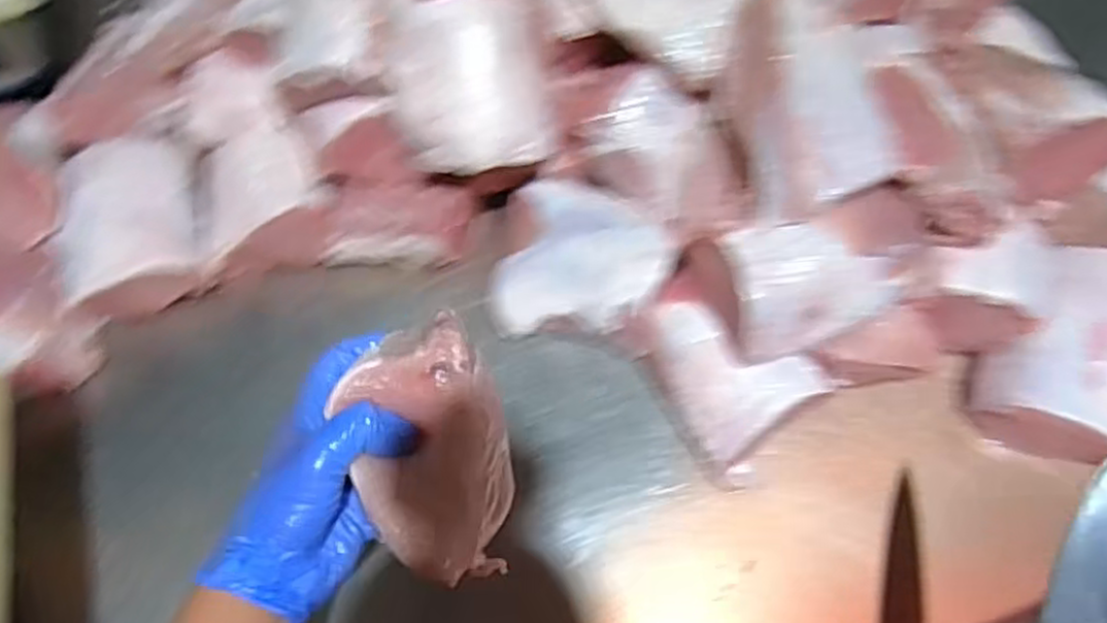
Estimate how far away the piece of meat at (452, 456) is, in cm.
41.4
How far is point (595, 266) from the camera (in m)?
0.657
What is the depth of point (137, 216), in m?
0.714
